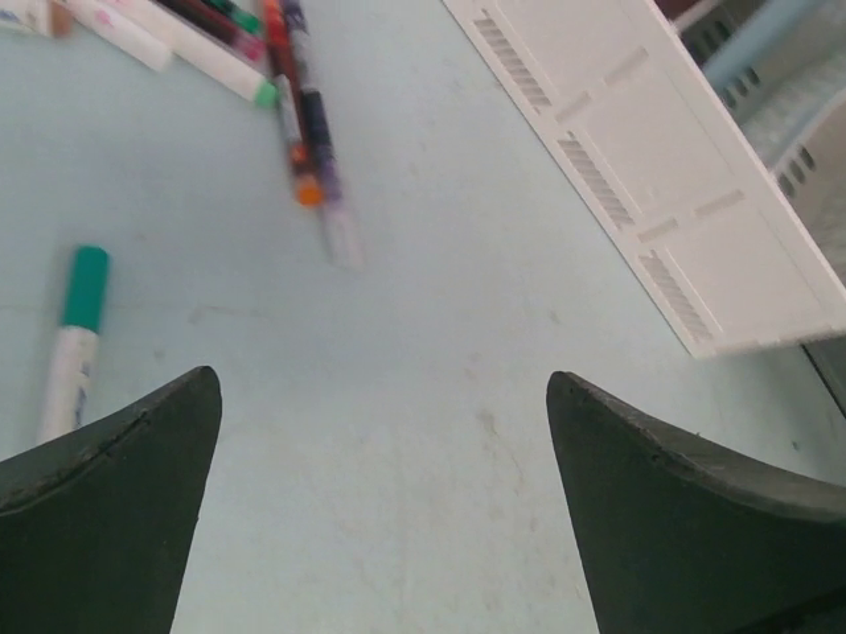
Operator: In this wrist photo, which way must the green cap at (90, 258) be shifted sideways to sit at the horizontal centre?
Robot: Right.
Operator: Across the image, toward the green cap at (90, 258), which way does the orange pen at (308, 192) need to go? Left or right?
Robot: Left.
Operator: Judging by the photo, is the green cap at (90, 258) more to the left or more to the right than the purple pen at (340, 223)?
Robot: Left.
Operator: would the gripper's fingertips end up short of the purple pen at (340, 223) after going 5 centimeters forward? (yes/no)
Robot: Yes.
